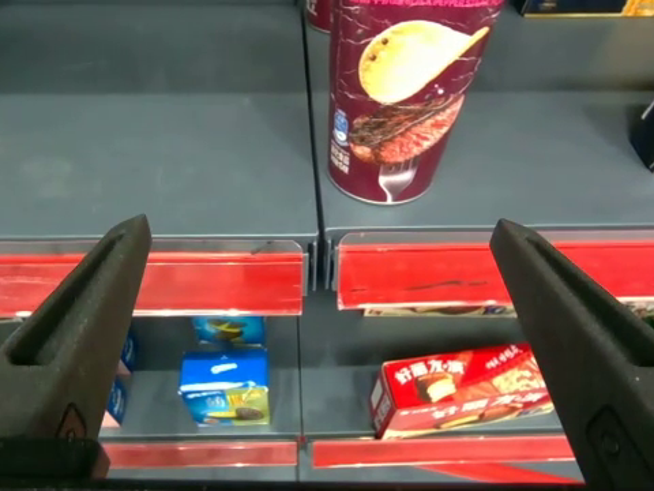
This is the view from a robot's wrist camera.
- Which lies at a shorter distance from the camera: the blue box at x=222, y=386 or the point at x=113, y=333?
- The point at x=113, y=333.
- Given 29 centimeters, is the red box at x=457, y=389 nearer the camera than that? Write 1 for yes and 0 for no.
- 0
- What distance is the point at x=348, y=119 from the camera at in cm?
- Around 22.1 centimeters.
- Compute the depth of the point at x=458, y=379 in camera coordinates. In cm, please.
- The camera is 49.0 centimeters from the point at x=458, y=379.
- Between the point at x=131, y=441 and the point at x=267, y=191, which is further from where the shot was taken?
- I'd go with the point at x=131, y=441.
